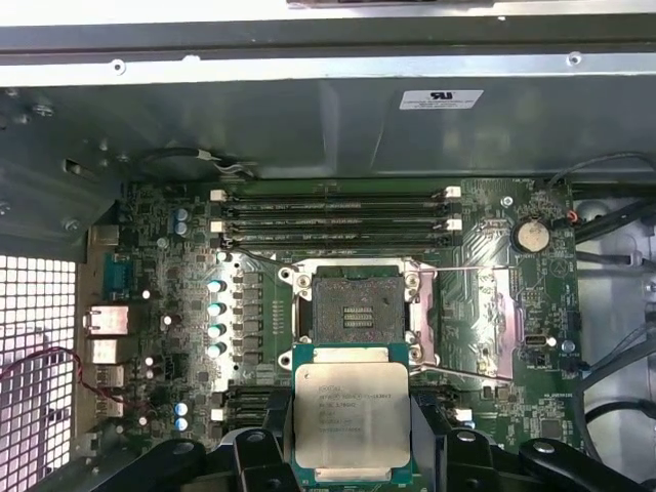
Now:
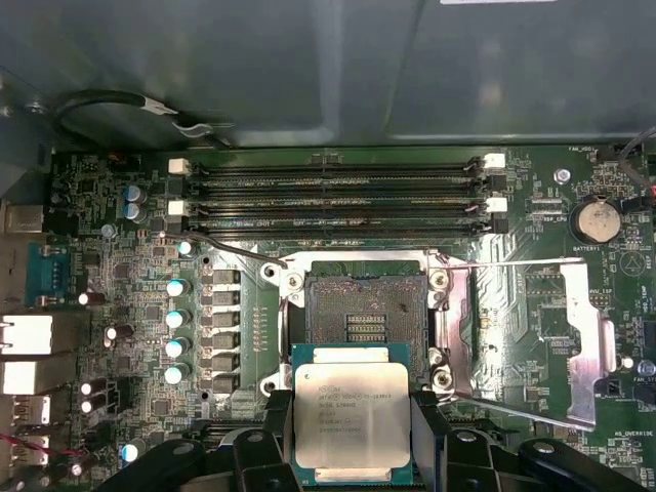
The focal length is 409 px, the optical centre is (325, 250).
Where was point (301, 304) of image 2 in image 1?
[309, 299]
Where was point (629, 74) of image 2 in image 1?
[536, 139]
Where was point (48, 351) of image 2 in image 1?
[126, 332]
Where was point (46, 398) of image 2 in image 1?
[120, 367]
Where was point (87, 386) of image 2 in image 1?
[150, 359]
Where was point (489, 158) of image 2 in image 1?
[449, 189]
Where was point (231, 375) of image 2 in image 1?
[256, 352]
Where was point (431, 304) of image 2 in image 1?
[406, 299]
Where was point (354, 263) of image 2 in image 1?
[349, 268]
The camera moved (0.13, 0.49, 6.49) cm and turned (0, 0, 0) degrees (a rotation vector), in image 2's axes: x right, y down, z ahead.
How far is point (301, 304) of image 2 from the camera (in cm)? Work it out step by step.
Match in image 1: (309, 299)
Lens distortion: small
Corrected for the turn = (309, 299) rotated by (0, 0, 0) degrees = (309, 299)
Disparity in x = 309 - 301 = 8 px, too small to triangulate
Depth ≈ 19.7 cm
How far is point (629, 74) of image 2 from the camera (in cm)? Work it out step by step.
Match in image 1: (536, 139)
Lens distortion: small
Corrected for the turn = (536, 139) rotated by (0, 0, 0) degrees = (536, 139)
Disparity in x = 536 - 629 = -93 px
Pixels from centre = 536 - 325 = 211 px
Depth = (focal length * move right - pixels from centre * move ahead) / disparity = (409 * 0.13 - 211 * 6.49) / (-93) = (53.17 - 1369.39) / (-93) = -1316.22 / (-93) = 14.2 cm
